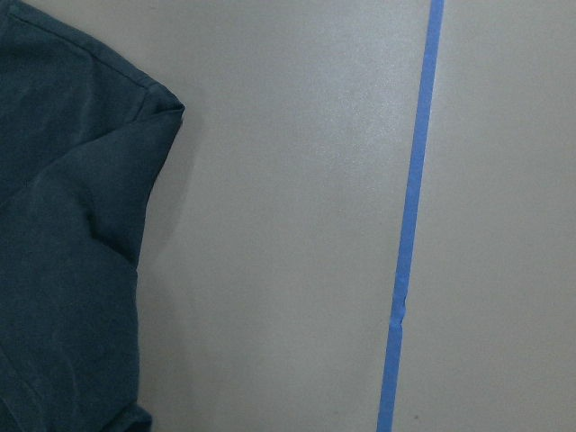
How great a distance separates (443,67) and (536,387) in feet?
0.79

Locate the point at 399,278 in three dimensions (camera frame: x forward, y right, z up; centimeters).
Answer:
(29.4, 7.8, -4.5)

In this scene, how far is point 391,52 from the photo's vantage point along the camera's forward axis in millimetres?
318

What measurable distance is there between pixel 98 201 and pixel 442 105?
25.6cm

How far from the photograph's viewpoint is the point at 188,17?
318 mm

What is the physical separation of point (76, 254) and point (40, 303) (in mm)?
43

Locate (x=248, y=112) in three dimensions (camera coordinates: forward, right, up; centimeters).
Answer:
(30.9, -3.0, 7.6)

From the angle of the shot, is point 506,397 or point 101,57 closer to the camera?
point 506,397

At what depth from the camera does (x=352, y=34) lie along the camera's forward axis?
0.32 m

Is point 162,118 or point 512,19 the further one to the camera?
point 512,19

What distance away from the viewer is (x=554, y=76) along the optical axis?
0.32m

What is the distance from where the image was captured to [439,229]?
300 mm

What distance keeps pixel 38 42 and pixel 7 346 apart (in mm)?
218

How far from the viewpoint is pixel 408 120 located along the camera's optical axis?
0.31 meters

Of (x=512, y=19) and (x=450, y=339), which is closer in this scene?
(x=450, y=339)

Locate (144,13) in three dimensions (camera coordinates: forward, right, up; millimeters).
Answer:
(319, -111, 154)

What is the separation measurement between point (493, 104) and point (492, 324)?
0.16 meters

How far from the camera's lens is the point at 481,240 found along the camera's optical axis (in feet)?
0.98

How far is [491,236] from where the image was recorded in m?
0.30

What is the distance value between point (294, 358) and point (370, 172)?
0.14 metres

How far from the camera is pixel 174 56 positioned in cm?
31.5
